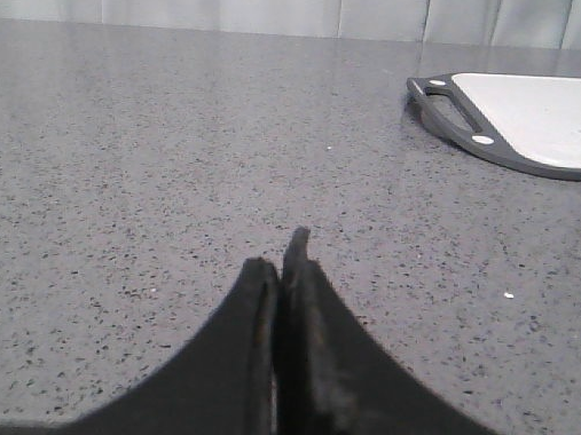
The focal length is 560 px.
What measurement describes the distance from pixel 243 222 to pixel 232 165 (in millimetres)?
74

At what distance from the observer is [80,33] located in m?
0.68

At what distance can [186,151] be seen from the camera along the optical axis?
38.1 cm

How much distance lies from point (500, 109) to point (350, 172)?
0.19 m

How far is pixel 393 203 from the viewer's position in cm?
33.2

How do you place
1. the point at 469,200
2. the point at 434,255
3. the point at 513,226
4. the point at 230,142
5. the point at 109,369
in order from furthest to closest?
the point at 230,142 > the point at 469,200 > the point at 513,226 > the point at 434,255 > the point at 109,369

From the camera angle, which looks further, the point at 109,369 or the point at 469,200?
the point at 469,200

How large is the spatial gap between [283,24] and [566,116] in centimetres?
39.9

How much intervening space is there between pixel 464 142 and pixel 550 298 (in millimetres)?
171

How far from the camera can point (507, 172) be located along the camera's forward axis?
38.0 centimetres

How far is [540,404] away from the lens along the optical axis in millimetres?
206

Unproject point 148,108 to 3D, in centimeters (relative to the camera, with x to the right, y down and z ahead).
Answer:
(-11.6, -8.9, 45.4)

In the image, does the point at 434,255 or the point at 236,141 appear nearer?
the point at 434,255

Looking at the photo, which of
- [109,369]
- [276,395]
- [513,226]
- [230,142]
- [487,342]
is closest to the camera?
[276,395]

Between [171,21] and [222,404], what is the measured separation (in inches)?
29.14

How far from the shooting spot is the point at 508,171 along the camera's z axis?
0.38 m

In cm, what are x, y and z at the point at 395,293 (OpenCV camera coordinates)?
(4.7, 3.4, 25.6)

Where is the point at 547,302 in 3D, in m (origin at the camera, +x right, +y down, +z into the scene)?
(0.114, 0.038, 0.256)

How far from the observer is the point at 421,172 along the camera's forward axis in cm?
37.2

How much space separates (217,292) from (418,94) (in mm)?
276

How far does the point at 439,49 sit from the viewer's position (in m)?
0.71

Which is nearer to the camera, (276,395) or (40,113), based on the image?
(276,395)

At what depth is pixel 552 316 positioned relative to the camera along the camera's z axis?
24.9 centimetres
